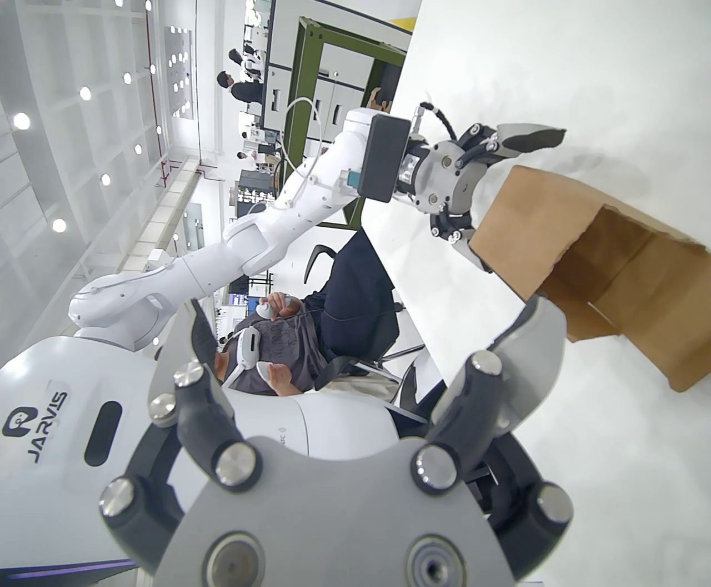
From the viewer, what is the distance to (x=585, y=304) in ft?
0.703

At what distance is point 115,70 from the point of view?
454.3 centimetres

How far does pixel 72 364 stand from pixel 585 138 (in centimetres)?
60.4

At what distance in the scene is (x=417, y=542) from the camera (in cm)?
4.5

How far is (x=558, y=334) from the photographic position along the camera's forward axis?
0.079m

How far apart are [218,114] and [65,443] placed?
743.4 cm

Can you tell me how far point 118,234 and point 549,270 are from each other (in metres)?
6.857

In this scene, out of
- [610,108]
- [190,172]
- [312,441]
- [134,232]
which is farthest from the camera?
[190,172]

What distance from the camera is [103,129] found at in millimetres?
4512

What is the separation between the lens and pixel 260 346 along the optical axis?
1017mm

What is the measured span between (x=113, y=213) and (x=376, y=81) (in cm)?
622.6

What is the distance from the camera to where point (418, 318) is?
1.572 ft

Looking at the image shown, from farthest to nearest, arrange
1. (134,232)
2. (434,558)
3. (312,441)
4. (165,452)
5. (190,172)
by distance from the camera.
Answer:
1. (190,172)
2. (134,232)
3. (312,441)
4. (165,452)
5. (434,558)

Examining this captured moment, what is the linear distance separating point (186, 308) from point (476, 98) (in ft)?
1.406

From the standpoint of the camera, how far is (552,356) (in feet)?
0.249

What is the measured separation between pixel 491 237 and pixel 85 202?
20.754 ft

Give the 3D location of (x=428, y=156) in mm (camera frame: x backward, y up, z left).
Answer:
(-278, 135, -91)

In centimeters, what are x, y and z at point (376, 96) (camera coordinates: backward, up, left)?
(-93.6, 67.5, -12.1)

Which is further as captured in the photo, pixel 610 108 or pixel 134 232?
pixel 134 232

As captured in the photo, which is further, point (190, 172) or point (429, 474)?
point (190, 172)

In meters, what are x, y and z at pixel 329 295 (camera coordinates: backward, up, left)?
(-0.871, -0.046, 0.048)

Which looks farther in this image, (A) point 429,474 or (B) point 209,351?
(B) point 209,351

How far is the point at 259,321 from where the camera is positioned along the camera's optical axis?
108.6 centimetres
